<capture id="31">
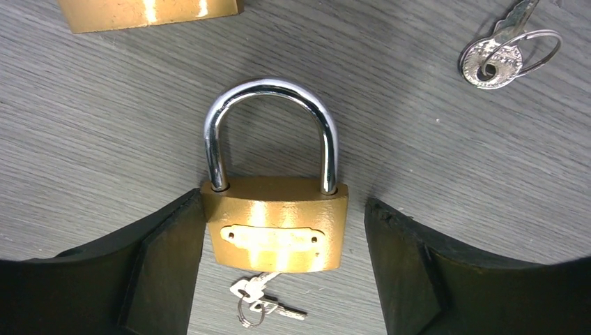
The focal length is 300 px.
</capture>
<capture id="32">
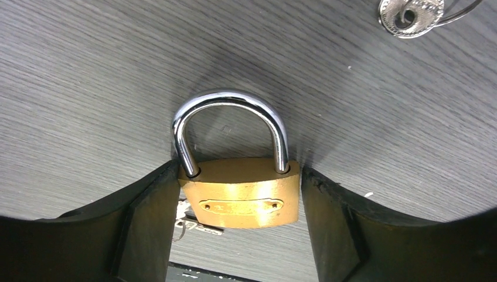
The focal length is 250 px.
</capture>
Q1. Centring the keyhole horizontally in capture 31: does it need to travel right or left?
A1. Left

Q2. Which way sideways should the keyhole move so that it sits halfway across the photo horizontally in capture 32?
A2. Left

